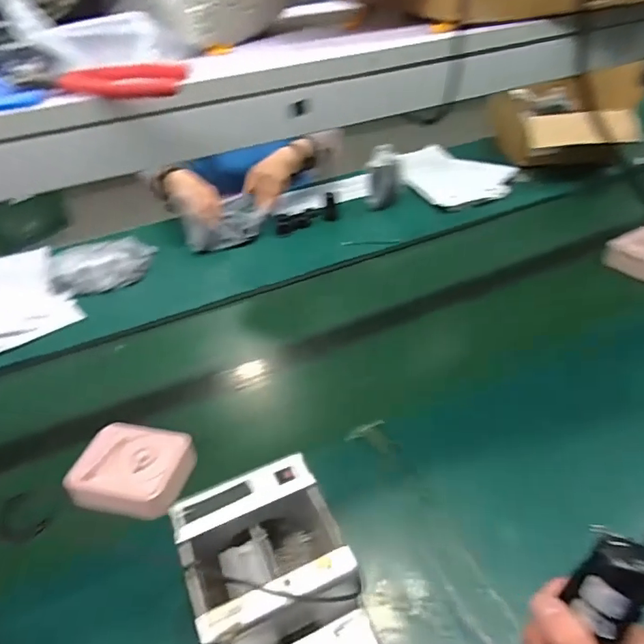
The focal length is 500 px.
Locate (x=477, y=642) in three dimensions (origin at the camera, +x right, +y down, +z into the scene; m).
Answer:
(0.149, 0.307, 0.481)

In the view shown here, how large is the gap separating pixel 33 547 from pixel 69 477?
0.09m

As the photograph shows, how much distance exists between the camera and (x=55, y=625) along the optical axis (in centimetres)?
49.9

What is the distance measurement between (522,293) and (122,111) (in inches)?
24.94

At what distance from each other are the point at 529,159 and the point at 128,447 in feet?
3.71

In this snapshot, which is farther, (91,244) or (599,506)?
(91,244)

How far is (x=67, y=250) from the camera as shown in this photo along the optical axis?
1067mm

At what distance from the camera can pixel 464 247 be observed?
1.34 m

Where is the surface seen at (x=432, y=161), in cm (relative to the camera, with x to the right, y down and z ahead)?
(29.8, -43.2, 134.8)

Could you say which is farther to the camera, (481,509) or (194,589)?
(481,509)

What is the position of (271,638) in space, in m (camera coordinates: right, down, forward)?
(-0.041, 0.257, 0.409)

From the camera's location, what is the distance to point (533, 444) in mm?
726

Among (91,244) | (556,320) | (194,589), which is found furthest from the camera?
(91,244)

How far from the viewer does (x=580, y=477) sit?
66.5 centimetres

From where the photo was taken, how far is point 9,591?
52.0 cm

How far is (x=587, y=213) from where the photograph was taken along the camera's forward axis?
125.9 centimetres

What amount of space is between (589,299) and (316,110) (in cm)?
48.6

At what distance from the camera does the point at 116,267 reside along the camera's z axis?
3.321 feet

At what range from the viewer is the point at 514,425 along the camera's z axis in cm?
75.2

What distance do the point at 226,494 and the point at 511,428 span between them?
482 mm

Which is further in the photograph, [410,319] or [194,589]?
[410,319]

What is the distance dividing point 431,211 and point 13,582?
103.0cm

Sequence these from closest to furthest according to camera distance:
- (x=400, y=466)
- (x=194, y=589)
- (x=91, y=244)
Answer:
(x=194, y=589)
(x=400, y=466)
(x=91, y=244)
